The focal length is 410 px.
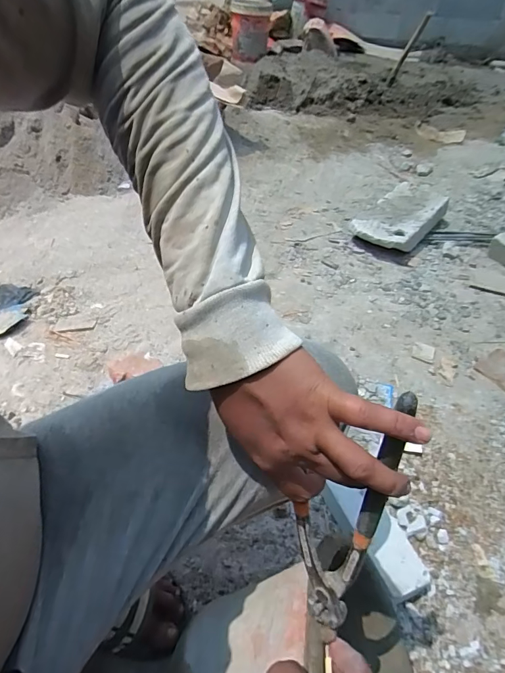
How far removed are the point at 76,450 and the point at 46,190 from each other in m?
1.57

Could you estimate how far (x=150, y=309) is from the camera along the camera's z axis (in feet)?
3.56

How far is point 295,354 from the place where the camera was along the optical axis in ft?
0.90

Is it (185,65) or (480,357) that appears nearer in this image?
(185,65)

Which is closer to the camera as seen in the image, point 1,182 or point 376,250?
point 376,250

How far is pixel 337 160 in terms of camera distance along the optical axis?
6.301 feet

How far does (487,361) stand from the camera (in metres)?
1.00

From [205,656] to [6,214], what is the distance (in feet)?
5.32

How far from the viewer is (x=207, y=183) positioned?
270 mm

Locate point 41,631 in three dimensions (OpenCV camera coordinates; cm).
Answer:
(-16.2, 22.7, 31.3)

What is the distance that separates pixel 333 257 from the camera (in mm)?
1333

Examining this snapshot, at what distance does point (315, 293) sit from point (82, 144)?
1226mm

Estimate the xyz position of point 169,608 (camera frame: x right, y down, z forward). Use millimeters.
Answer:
(-116, 379, 564)

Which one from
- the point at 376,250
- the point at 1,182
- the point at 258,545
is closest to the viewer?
the point at 258,545

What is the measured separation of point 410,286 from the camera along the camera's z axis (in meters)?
1.24

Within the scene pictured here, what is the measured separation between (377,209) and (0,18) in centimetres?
142.0

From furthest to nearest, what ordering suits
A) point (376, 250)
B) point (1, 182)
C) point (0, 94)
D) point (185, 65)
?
point (1, 182) → point (376, 250) → point (185, 65) → point (0, 94)

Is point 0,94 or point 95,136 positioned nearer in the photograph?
point 0,94

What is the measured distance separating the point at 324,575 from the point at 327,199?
153.9 cm

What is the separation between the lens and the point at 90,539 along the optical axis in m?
0.34

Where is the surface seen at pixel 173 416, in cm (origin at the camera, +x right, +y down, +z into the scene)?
(-7.4, 7.4, 37.9)

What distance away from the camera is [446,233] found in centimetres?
149.5

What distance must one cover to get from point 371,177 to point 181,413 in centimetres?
179.6
